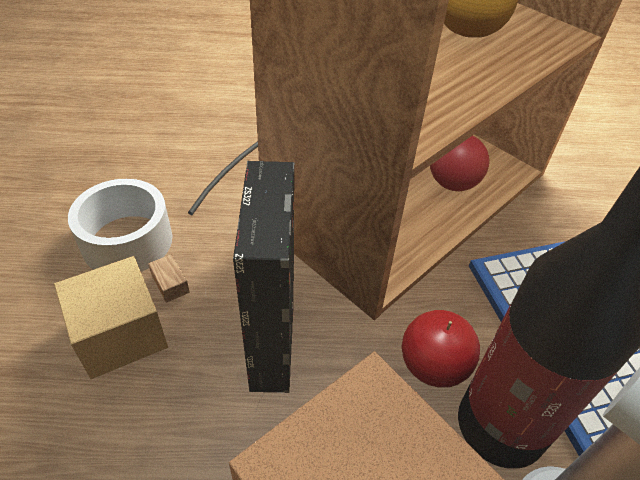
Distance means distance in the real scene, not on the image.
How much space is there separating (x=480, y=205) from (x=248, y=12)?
0.56 m

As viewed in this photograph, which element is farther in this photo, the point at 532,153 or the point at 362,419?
the point at 532,153

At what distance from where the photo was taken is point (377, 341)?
1.707 feet

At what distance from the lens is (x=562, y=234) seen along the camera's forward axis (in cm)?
62.4

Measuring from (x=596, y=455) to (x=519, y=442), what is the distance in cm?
9.5

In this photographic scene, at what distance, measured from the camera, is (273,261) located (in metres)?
0.35

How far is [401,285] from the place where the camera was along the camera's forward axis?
55.4cm

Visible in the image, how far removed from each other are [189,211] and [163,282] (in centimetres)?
11.6

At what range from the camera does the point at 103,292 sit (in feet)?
1.55

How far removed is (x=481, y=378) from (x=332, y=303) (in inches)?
7.00

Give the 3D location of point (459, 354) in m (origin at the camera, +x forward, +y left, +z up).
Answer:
(0.450, -0.114, -0.094)

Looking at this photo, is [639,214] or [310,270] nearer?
[639,214]

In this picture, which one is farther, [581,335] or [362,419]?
[362,419]

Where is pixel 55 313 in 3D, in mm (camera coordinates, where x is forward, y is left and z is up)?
(527, 254, -71)

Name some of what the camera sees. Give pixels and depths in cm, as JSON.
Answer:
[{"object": "box", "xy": [110, 317], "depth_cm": 45.6}]

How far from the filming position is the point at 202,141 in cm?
71.0

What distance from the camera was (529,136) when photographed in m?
0.67

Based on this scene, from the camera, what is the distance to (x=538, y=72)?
0.50 metres
